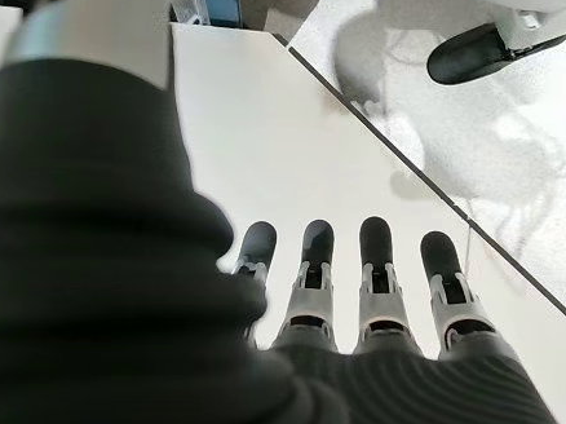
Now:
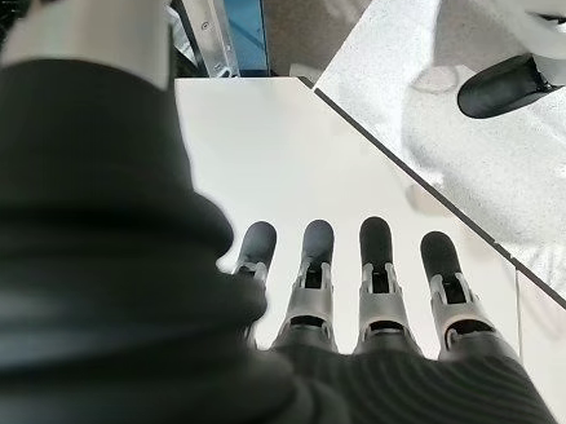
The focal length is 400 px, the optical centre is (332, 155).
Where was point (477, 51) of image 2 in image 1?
[448, 17]
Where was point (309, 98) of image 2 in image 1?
[284, 58]
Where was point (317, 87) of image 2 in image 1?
[291, 45]
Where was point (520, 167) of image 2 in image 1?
[481, 134]
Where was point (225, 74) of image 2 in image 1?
[195, 22]
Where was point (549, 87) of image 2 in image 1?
[513, 55]
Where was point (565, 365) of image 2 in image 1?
[503, 309]
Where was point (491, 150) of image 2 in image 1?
[456, 116]
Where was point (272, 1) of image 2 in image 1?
out of view
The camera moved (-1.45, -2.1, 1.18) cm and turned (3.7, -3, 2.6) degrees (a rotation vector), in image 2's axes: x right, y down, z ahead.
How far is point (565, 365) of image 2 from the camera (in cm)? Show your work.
Same point in image 1: (503, 309)
Lens distortion: too large to triangulate
Depth ≈ 39.8 cm
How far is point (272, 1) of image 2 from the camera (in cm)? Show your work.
Same point in image 1: out of view, so can't triangulate
Depth ≈ 69.4 cm
